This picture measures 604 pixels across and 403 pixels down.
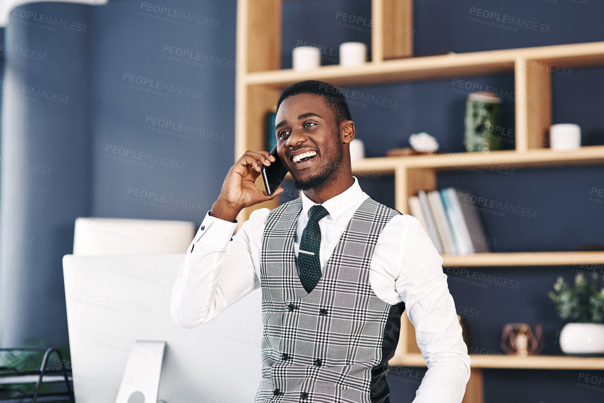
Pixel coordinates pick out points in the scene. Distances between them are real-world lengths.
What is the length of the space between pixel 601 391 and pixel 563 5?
1618 mm

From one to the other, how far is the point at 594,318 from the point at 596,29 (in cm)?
121

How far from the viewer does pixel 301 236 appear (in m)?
1.49

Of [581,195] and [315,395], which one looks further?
[581,195]

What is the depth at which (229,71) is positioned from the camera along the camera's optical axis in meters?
3.16

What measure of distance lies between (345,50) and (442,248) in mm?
946

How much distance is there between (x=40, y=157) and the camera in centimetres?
321

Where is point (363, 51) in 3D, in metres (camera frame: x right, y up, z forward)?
(0.27, 0.65, 2.67)

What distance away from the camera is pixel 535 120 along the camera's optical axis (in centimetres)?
245

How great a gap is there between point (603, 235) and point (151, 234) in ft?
6.38

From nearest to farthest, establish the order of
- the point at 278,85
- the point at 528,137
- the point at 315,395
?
the point at 315,395
the point at 528,137
the point at 278,85

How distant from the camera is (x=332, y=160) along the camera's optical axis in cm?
149

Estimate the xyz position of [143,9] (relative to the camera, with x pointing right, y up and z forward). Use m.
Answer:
(-0.85, 1.03, 3.31)

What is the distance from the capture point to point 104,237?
2725mm

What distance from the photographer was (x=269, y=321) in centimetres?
141

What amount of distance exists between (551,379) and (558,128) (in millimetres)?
1031

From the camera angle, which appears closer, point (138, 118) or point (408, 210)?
point (408, 210)

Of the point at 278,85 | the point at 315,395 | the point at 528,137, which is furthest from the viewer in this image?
the point at 278,85

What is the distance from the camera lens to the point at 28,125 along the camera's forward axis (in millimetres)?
3213

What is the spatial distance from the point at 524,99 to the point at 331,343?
58.1 inches

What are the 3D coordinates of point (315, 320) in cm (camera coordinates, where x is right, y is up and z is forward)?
(3, -26, 136)

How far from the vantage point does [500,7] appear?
2.73 m

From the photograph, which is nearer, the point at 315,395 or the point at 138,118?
the point at 315,395
